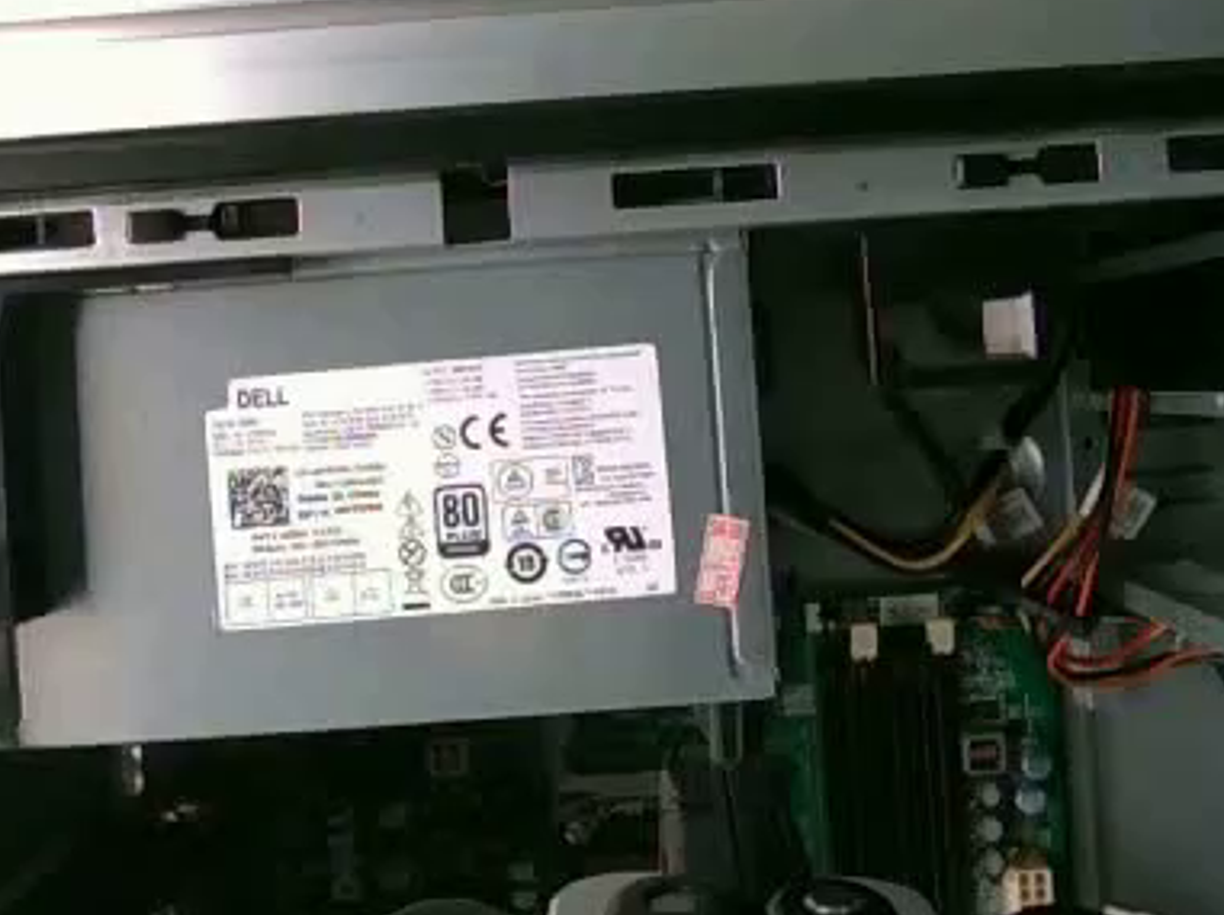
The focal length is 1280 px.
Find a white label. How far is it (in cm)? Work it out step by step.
Location: (489, 483)
Edges: (210, 506), (665, 469)
Span in pixels = sqrt((665 - 210)**2 + (506 - 469)**2) = 457 px
Actual span ~ 7.7 cm
Depth = focal length * actual span / span in pixels = 1280 * 7.7 / 457 = 21.6 cm
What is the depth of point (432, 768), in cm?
34.5
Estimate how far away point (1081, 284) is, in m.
0.354
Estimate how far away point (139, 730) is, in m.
0.213
